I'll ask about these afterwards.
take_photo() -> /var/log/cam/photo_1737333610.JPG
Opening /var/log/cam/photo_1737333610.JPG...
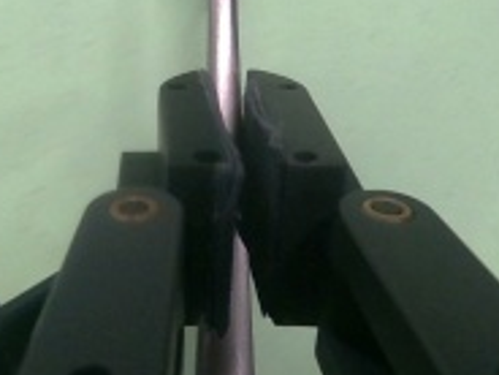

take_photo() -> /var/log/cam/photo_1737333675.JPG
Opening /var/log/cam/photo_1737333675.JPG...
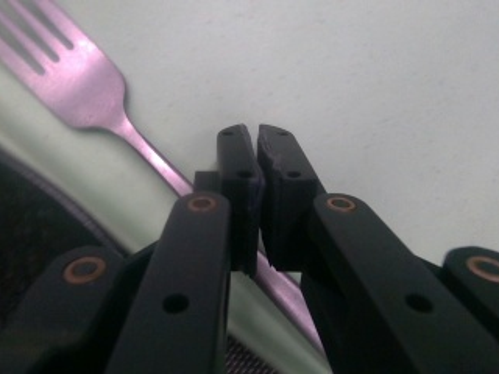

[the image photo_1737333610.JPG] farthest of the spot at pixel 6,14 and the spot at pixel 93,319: The spot at pixel 6,14.
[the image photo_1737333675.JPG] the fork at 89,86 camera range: 10.4 centimeters.
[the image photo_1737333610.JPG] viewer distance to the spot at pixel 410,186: 13.6 centimeters.
